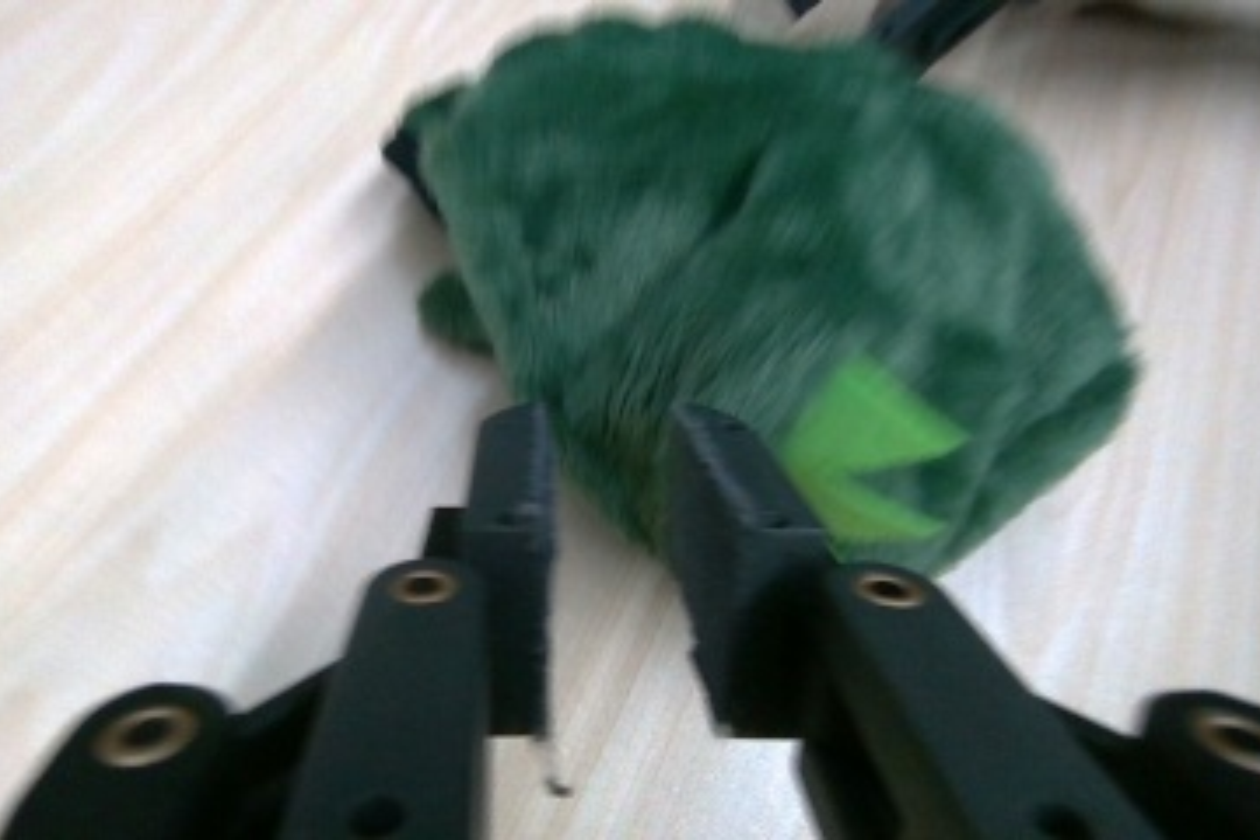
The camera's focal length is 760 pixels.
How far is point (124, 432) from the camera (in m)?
0.181
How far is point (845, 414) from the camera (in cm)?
13.2
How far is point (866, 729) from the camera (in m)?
0.061
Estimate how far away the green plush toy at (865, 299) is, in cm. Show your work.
True span ≈ 13.3 cm
Endpoints: (459, 267), (1115, 320)
Span in the image = √((1115 - 459)² + (320 - 267)²) = 658 px
Depth = focal length × true span / span in the image = 760 × 13.3 / 658 = 15.4 cm
